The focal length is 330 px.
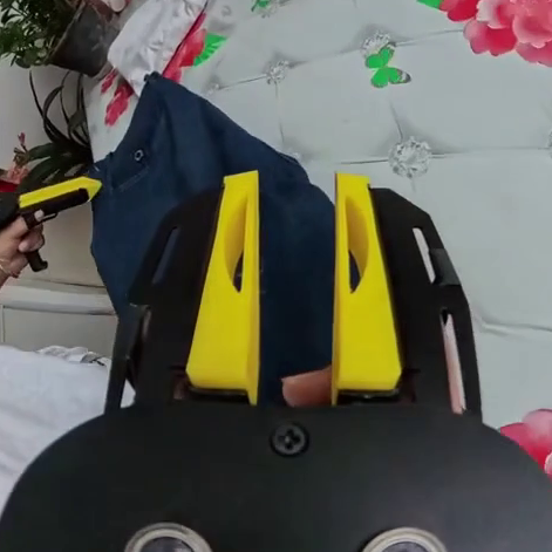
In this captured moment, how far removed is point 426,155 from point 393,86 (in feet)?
0.235

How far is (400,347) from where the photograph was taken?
0.232 ft

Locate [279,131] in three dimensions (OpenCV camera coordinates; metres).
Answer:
(0.004, -0.143, 0.308)

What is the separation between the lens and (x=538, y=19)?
0.150 meters

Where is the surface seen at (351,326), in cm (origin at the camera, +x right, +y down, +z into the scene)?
(1.7, 1.2, 7.4)

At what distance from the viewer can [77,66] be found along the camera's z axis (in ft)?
2.162

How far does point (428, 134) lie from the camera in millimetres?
216

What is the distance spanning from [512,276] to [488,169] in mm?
73

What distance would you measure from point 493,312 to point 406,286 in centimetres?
15.1

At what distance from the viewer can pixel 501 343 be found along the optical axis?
0.598 feet

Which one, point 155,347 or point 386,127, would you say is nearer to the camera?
point 155,347

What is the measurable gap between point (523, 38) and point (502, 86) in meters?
0.048

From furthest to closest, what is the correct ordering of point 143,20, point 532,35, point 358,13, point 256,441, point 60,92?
point 60,92, point 143,20, point 358,13, point 532,35, point 256,441

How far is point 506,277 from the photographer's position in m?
0.182

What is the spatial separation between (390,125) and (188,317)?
0.232 meters

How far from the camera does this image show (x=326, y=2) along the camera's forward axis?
10.95 inches

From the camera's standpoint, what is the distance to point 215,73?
15.41 inches

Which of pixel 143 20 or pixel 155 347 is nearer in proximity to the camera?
pixel 155 347

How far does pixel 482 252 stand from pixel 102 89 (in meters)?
0.924

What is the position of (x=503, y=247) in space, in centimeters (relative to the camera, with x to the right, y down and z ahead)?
(14.5, -1.0, 18.4)

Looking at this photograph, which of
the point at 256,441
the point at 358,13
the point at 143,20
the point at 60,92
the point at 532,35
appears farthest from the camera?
the point at 60,92

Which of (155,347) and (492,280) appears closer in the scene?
(155,347)

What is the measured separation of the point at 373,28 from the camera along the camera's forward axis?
243 mm
